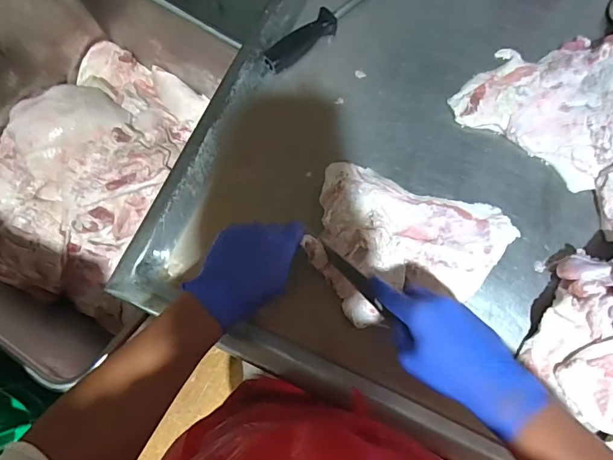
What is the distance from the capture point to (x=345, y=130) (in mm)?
619

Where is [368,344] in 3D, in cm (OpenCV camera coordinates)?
(8.2, 15.2, 57.3)

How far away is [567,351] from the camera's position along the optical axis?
52.4cm

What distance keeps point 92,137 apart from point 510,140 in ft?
2.754

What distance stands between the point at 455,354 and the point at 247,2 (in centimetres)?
77.9

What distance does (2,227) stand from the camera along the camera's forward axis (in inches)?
37.84

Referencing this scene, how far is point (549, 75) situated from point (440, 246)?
0.964 feet

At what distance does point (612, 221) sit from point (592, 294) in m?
0.117

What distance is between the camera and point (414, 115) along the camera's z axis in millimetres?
621

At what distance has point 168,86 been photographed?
1115 mm

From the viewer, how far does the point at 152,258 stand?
1.832 feet

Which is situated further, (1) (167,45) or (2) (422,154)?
(1) (167,45)

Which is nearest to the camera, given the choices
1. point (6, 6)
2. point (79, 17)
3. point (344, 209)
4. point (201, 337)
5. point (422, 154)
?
point (201, 337)

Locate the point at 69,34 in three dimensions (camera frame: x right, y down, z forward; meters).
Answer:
(-0.591, -0.487, 1.076)

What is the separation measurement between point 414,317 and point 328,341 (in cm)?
17.5

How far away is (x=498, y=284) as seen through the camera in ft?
1.862

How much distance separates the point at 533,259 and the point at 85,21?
1139 millimetres

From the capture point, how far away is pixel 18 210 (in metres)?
0.956

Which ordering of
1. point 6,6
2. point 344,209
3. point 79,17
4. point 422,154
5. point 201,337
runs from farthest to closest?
point 79,17 → point 6,6 → point 422,154 → point 344,209 → point 201,337

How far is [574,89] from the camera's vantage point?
23.22 inches

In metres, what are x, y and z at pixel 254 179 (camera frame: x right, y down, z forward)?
(-0.072, -0.070, 0.602)

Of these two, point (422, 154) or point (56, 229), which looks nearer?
point (422, 154)
